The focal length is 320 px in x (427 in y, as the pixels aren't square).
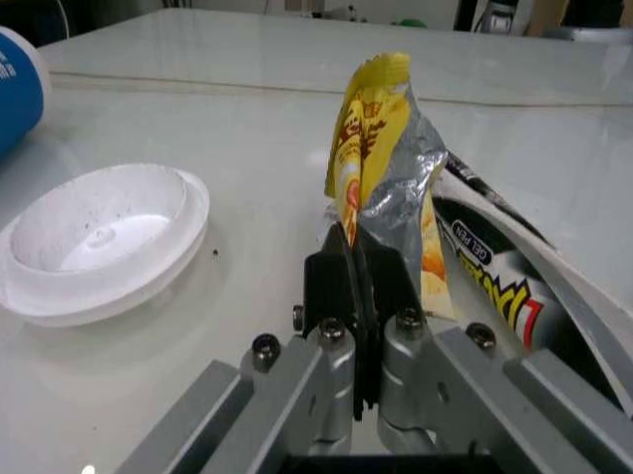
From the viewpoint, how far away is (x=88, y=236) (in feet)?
0.583

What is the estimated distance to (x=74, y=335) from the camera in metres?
0.137

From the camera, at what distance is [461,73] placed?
411 millimetres

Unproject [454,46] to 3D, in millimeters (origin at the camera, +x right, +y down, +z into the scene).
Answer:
(217, -227, 515)

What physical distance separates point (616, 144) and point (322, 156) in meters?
0.255

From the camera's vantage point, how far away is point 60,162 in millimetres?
234

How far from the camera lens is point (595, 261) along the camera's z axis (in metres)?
0.177

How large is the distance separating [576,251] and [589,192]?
0.224 feet

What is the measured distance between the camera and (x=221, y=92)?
34.0 cm

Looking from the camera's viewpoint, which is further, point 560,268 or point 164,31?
point 164,31

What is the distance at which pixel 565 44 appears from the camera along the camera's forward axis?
21.63 inches

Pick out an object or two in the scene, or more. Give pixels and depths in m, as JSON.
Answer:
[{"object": "white lid", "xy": [102, 238], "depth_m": 0.176}]

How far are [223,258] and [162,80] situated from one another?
0.268 metres

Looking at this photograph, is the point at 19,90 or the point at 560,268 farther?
the point at 19,90

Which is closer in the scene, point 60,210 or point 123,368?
point 123,368

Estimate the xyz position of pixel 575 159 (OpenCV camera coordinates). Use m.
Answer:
(0.206, -0.046, 0.258)

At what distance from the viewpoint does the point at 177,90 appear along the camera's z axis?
1.126ft

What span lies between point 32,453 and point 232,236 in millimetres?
106
